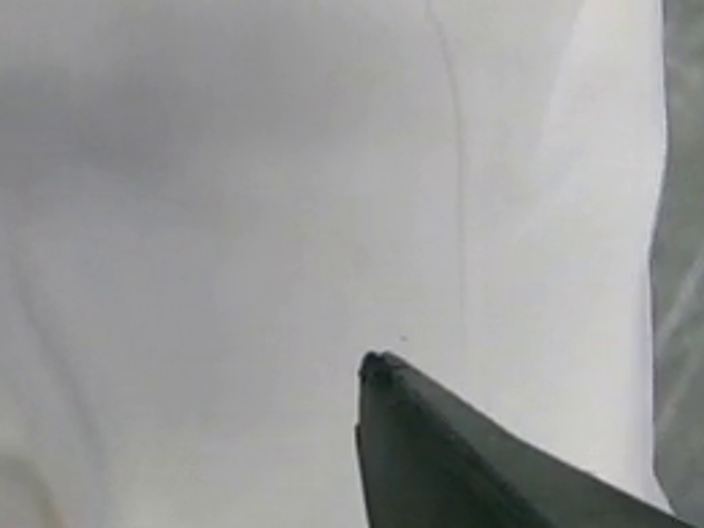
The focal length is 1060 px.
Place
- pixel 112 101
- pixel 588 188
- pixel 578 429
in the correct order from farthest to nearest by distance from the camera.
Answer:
1. pixel 578 429
2. pixel 588 188
3. pixel 112 101

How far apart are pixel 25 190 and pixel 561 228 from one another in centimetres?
15.0

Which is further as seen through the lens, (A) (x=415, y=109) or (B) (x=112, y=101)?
(A) (x=415, y=109)

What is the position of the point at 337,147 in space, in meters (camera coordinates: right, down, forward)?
(-0.004, -0.027, 0.249)

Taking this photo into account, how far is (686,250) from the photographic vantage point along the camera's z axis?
1.082ft

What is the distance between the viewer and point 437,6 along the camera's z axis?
25.0 centimetres

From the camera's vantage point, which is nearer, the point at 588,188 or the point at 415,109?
the point at 415,109

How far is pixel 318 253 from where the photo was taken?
25.7cm

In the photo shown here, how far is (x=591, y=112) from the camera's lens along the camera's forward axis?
289mm

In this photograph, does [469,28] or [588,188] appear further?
[588,188]

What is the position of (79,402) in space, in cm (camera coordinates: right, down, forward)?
(-6.2, 3.1, 23.5)

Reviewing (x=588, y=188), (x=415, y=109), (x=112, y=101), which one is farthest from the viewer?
(x=588, y=188)

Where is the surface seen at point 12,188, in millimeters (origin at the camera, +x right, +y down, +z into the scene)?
(-69, -15, 208)

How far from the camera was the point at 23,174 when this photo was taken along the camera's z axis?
208 millimetres

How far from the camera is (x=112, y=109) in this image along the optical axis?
214mm

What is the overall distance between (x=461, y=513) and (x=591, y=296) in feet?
0.721

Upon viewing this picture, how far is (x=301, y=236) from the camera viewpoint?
253mm

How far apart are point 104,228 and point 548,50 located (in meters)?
0.121

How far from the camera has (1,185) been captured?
207mm

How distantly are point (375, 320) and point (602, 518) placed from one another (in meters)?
0.182

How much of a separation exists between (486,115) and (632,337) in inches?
3.83

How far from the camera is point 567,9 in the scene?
0.272 metres

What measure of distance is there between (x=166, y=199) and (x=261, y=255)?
0.030 meters
